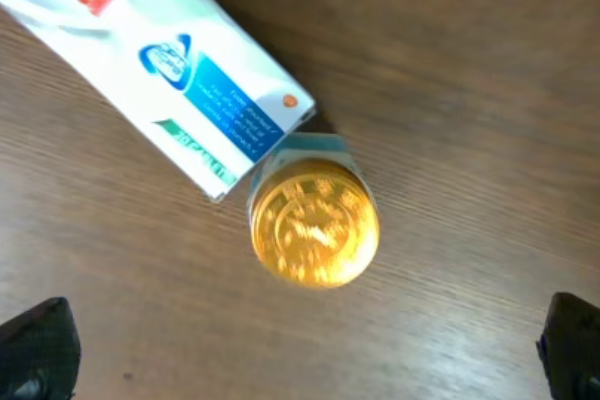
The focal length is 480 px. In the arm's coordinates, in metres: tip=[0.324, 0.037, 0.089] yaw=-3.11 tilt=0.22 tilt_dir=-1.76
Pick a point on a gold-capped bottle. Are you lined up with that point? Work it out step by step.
Gold-capped bottle: pixel (311, 207)
Spot straight below the gripper: (304, 224)
Gap right in the image ≈ 0.001 m
Gap up in the image ≈ 0.005 m
Image right, in the arm's axes = (cos(yaw), sin(yaw)) = (cos(-3.11), sin(-3.11)) = (-1.000, -0.032)
Image up, in the arm's axes = (-sin(yaw), cos(yaw)) = (0.032, -1.000)
Move = gap right × image right + gap up × image up = 0.001 × (-1.000, -0.032) + 0.005 × (0.032, -1.000) = (-0.001, -0.005) m
New position = tip + move = (0.324, 0.037) + (-0.001, -0.005) = (0.323, 0.032) m
Length of the move = √((-0.001)² + (-0.005)²) = 0.005 m
Lined up (within 0.02 m)? 0.005 < 0.02, so yes
